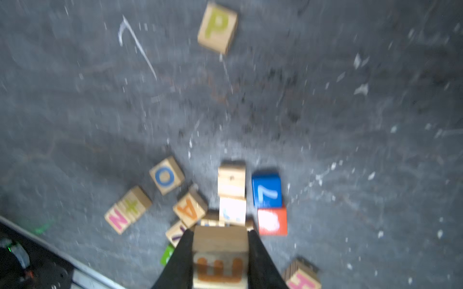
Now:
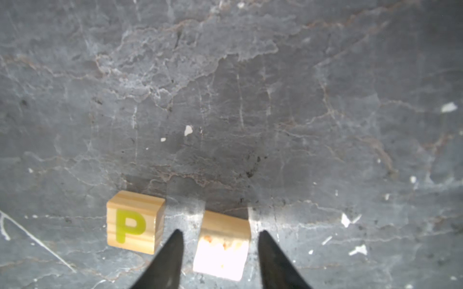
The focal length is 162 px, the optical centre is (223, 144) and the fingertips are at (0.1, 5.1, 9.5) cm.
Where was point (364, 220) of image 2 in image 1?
[370, 62]
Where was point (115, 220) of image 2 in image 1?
[209, 18]
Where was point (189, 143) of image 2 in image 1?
out of view
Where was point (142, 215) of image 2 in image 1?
[227, 15]
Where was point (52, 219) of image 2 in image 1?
[156, 32]
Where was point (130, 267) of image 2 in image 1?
[196, 80]
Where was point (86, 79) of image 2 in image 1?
out of view
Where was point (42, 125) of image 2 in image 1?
out of view
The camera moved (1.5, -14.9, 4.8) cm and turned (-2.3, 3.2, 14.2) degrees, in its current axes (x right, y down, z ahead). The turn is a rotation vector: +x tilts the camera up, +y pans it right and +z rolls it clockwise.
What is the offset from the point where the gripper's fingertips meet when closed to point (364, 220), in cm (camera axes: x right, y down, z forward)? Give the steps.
Match in image 1: (370, 62)
Lens distortion: small
With the camera's turn undone = (370, 62) rotated by (2.3, -3.2, -14.2) degrees = (333, 25)
Parallax in y = 25 - 220 = -195 px
Pixels from centre = 25 - 144 = -119 px
Depth = (focal length * move down - pixels from centre * move ahead) / parallax = (162 * (-14.9) - (-119) * 4.8) / (-195) = (-2413.8 - (-571.2)) / (-195) = -1842.6 / (-195) = 9.4 cm
Right of the camera ~ 8.2 cm
Down from the camera ~ 4.2 cm
Offset = (right, down, depth) - fingertips = (8.2, 4.2, 9.4) - (0.1, 5.1, 9.5) = (8.1, -0.9, -0.1) cm
Would closing now pinch that exact spot? no
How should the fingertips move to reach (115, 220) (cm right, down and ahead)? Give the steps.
Match in image 1: (209, 18)
Lens distortion: small, but non-square pixels can throw off triangulation
Depth ~ 9.6 cm
Right of the camera ~ -6.3 cm
Down from the camera ~ 4.2 cm
Offset = (right, down, depth) - fingertips = (-6.3, 4.2, 9.6) - (0.1, 5.1, 9.5) = (-6.4, -0.9, 0.1) cm
Would closing now pinch that exact spot? no
